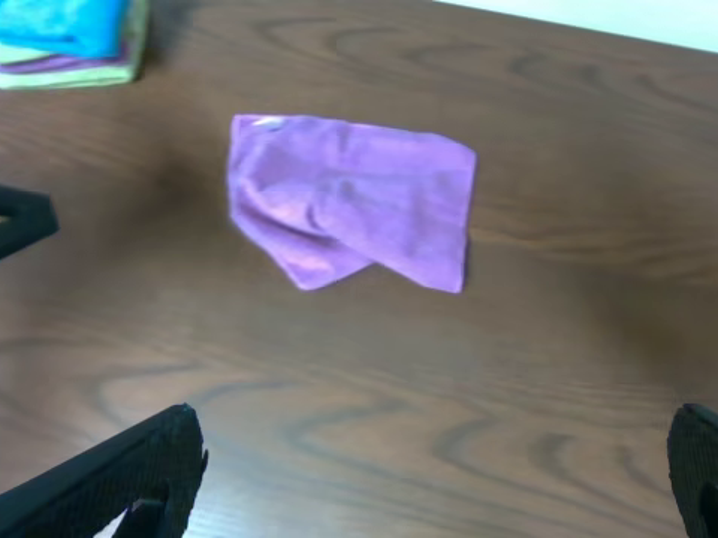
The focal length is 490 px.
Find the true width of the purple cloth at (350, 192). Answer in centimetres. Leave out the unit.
25.0

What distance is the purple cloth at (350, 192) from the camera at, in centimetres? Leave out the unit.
49.4

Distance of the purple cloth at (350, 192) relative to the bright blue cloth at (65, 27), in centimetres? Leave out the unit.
33.2

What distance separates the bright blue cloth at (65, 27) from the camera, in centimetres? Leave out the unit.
48.5

